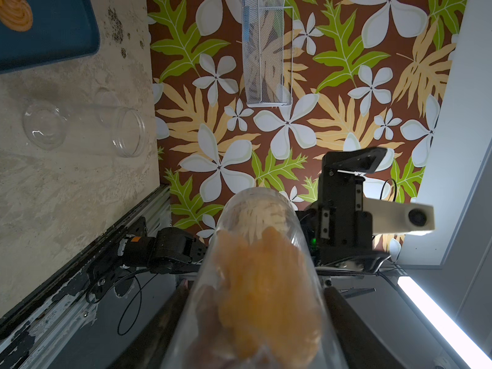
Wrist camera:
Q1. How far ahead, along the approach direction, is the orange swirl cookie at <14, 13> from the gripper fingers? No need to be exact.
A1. Looks like 0.22 m.

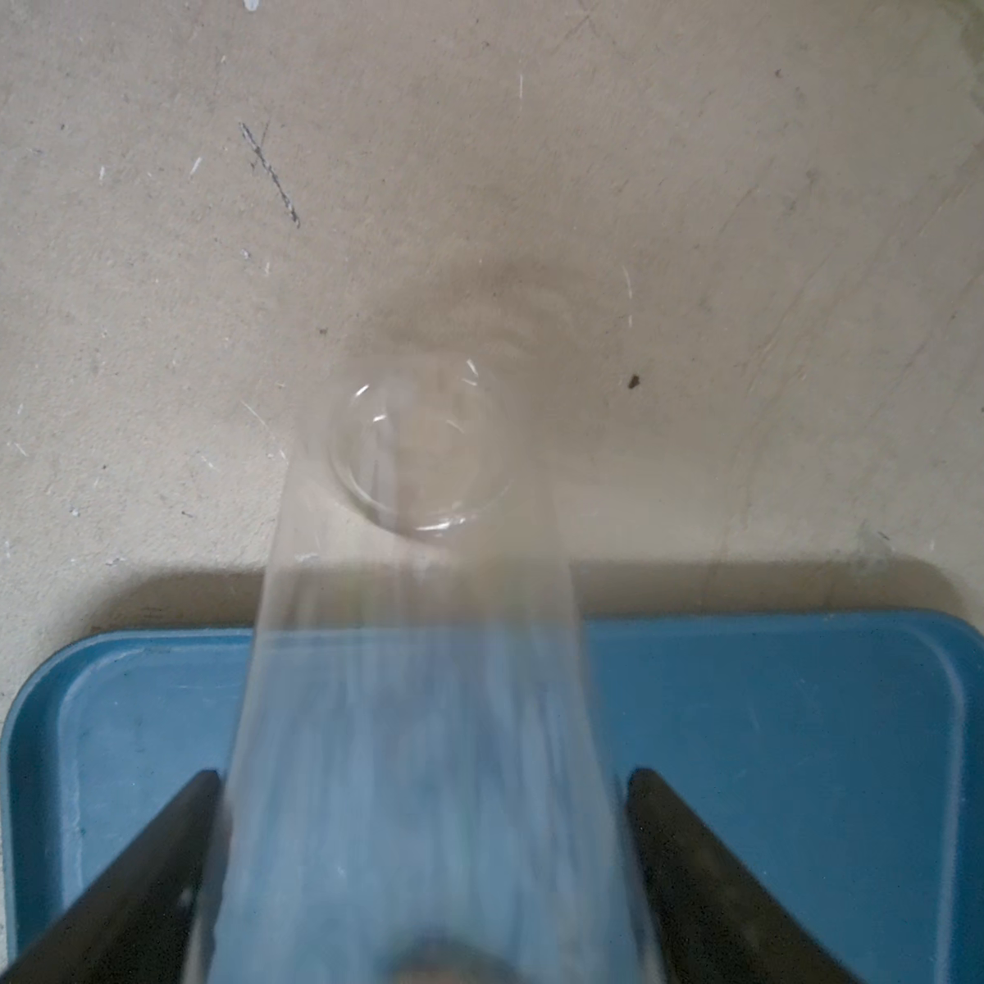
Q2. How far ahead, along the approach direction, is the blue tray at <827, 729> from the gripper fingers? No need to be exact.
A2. Looks like 0.07 m.

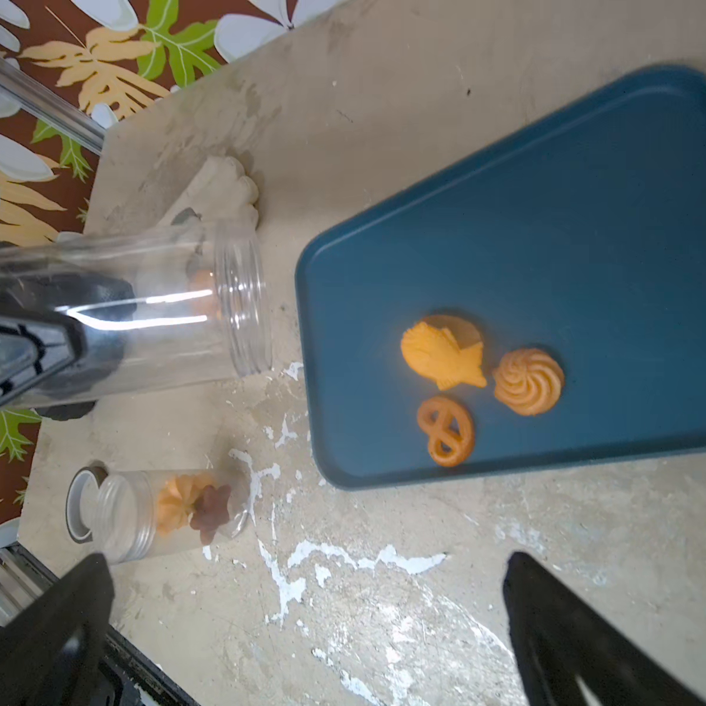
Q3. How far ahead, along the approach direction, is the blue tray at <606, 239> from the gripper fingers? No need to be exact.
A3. Looks like 0.20 m.

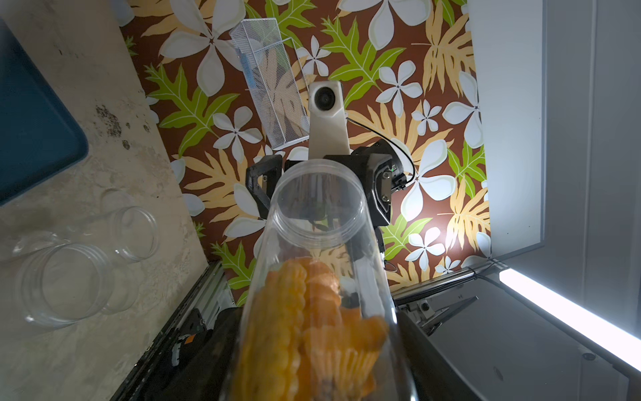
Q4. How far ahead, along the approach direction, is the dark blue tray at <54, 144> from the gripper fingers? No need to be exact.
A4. Looks like 0.25 m.

